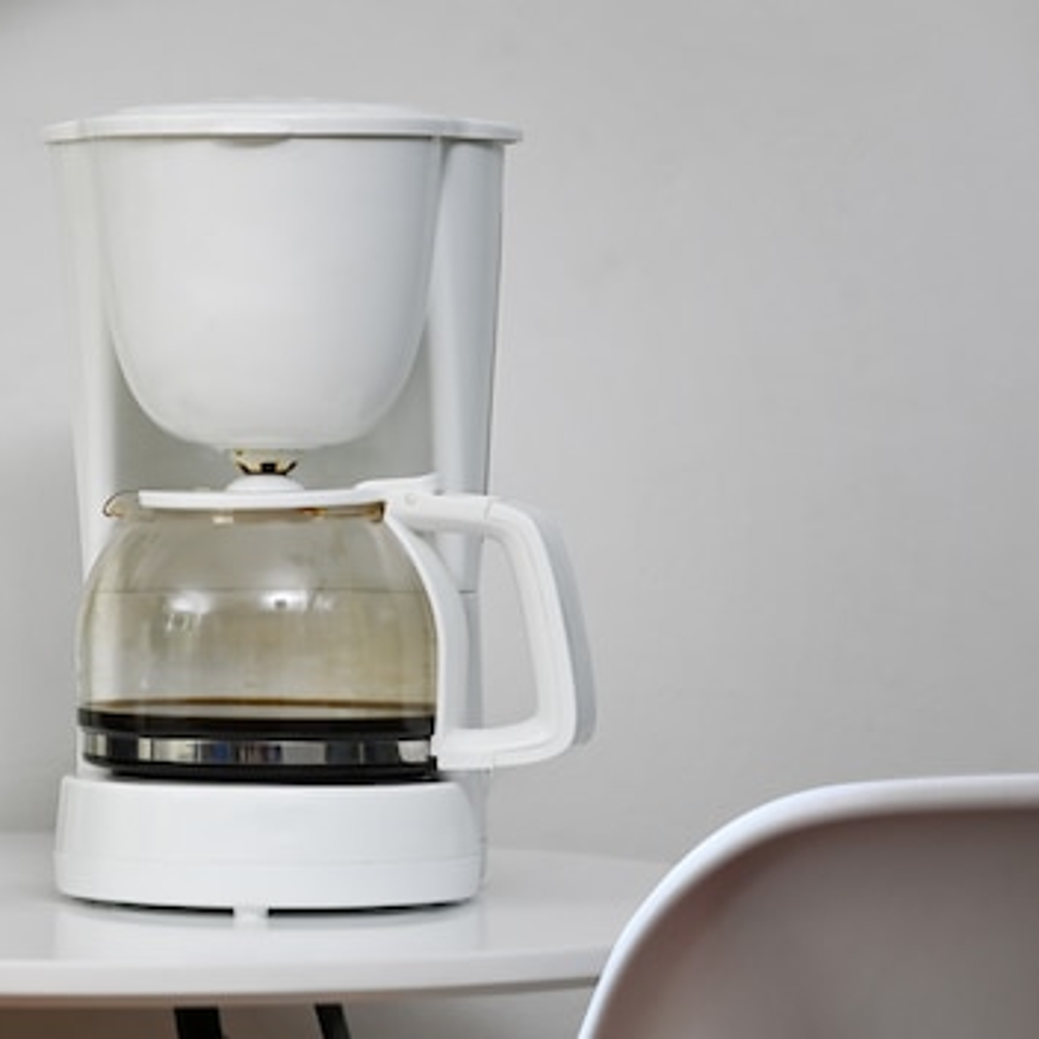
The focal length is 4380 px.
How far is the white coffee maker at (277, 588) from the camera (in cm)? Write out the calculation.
Edge pixels: (312, 99), (322, 911)
True size: about 31.3 cm
Size in pixels = sqrt((322 - 312)^2 + (911 - 99)^2) = 812 px
Depth = focal length * true size / size in pixels = 4380 * 31.3 / 812 = 168.8 cm
